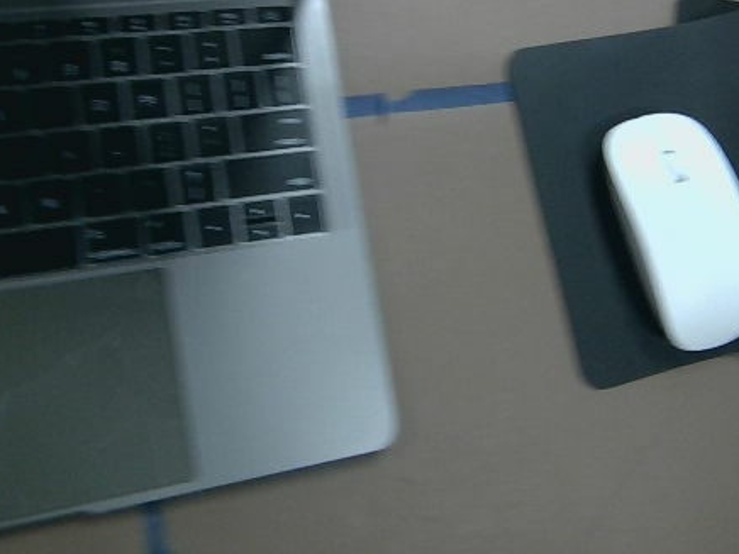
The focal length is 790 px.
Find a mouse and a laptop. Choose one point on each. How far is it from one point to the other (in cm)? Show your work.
Mouse: pixel (682, 207), depth ≈ 35.6 cm
Laptop: pixel (99, 288), depth ≈ 31.4 cm
Offset across the image ≈ 25.1 cm
Depth offset = 35.6 - 31.4 = 4.2 cm
Distance = √(offset across the image² + depth offset²) = √(25.1² + 4.2²) = 25.4 cm
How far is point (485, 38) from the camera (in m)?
0.374
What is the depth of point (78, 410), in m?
0.307
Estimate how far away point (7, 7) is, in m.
0.316
